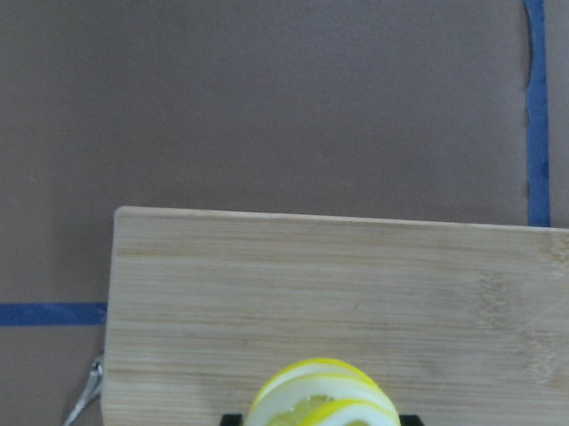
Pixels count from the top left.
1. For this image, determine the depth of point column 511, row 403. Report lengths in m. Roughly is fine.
0.17 m.
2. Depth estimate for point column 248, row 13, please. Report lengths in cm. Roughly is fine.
Looks like 19 cm.
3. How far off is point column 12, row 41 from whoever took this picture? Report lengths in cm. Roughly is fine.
That's 19 cm.
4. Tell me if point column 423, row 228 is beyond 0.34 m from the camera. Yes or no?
No.
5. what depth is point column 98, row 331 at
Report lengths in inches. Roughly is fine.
Close to 7 in.
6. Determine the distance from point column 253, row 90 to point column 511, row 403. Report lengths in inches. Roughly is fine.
Close to 7 in.
